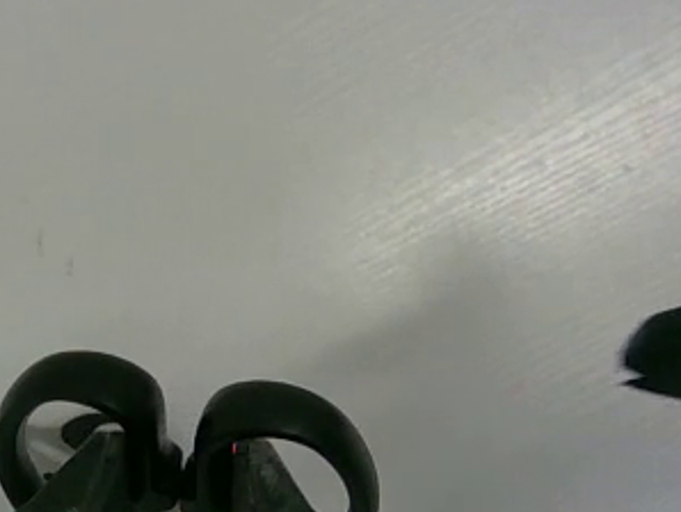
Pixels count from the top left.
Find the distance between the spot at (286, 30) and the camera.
It's roughly 37.7 cm from the lens.
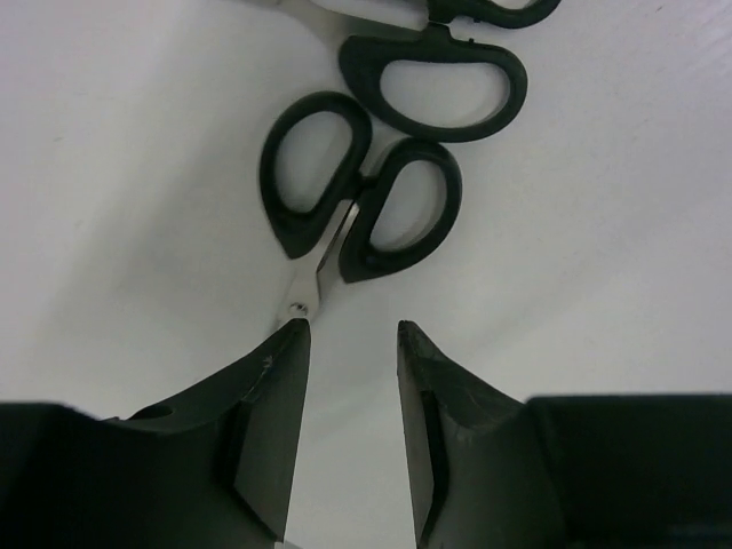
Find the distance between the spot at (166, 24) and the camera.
It's roughly 12.9 cm from the lens.
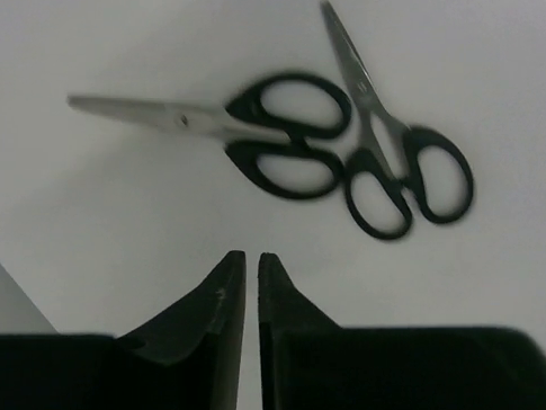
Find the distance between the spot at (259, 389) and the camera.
It's roughly 31.1 cm from the lens.
